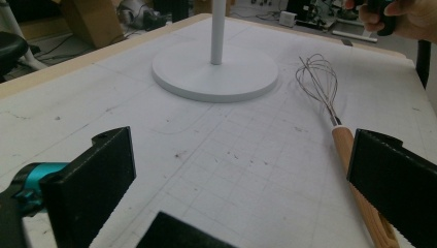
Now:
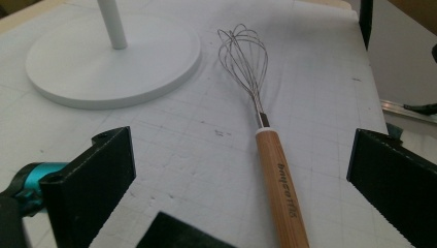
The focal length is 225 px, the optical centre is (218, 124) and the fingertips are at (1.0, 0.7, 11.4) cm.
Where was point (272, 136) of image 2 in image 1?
[347, 131]
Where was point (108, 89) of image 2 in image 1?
[212, 88]
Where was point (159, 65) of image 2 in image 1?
[248, 78]
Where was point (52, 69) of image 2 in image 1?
[170, 71]
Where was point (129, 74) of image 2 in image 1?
[226, 81]
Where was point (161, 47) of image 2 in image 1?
[248, 66]
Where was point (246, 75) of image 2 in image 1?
[320, 92]
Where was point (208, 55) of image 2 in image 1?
[283, 77]
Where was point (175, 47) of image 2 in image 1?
[259, 67]
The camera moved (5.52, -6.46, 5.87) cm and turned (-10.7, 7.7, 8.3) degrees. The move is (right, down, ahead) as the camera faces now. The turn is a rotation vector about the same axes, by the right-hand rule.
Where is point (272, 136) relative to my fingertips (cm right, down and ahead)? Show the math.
In image 1: (347, 131)
Lens distortion: small
With the camera's turn undone = (347, 131) rotated by (10.7, -7.7, -8.3) degrees = (308, 74)
Shift in y = 74 - 136 = -62 px
Pixels from centre = 74 - 124 = -50 px
Depth = (focal length * move down - pixels from centre * move ahead) / shift = (225 * (-6.46) - (-50) * 5.87) / (-62) = (-1453.5 - (-293.5)) / (-62) = -1160 / (-62) = 18.7 cm
Right of the camera = (x - centre x) * depth / focal length = (272 - 218) * 18.7 / 225 = 4.5 cm
Down from the camera = (y - centre y) * depth / focal length = (136 - 124) * 18.7 / 225 = 1.0 cm
From the fingertips = (right, down, depth) - fingertips = (4.5, 1.0, 18.7) - (1.0, 0.7, 11.4) = (3.5, 0.3, 7.3) cm
Would the fingertips close on that exact spot? no
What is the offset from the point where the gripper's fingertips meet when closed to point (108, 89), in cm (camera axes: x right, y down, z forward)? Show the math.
In image 1: (212, 88)
Lens distortion: small
With the camera's turn undone = (212, 88) rotated by (10.7, -7.7, -8.3) degrees = (172, 46)
Shift in x = 172 - 108 = 64 px
Pixels from centre = 172 - 218 = -46 px
Depth = (focal length * move right - pixels from centre * move ahead) / shift = (225 * 5.52 - (-46) * 5.87) / 64 = (1242 - (-270.02)) / 64 = 1512.02 / 64 = 23.6 cm
Right of the camera = (x - centre x) * depth / focal length = (108 - 218) * 23.6 / 225 = -11.5 cm
Down from the camera = (y - centre y) * depth / focal length = (89 - 124) * 23.6 / 225 = -3.7 cm
From the fingertips = (right, down, depth) - fingertips = (-11.5, -3.7, 23.6) - (1.0, 0.7, 11.4) = (-12.5, -4.4, 12.2) cm
Would the fingertips close on that exact spot? no
